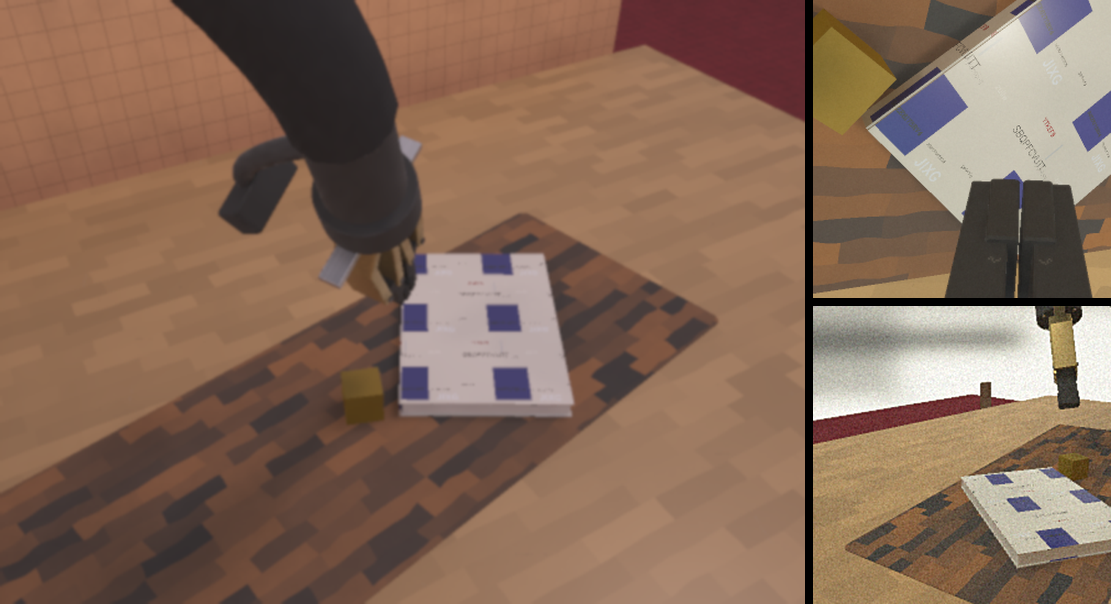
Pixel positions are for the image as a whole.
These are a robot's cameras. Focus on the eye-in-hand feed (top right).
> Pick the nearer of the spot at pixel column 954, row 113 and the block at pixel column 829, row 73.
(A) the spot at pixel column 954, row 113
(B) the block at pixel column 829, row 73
(B)
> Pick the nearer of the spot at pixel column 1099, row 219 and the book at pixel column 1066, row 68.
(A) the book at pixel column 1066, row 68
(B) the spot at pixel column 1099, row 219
(A)
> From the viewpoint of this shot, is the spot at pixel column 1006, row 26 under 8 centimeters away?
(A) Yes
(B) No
(B)
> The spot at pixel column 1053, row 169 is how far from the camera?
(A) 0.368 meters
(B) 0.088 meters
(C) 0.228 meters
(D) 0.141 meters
(C)
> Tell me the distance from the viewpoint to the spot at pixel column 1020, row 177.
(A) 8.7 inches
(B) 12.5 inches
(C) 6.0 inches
(A)
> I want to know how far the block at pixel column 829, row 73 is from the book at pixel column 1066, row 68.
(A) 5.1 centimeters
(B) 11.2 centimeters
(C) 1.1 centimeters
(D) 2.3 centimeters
(B)
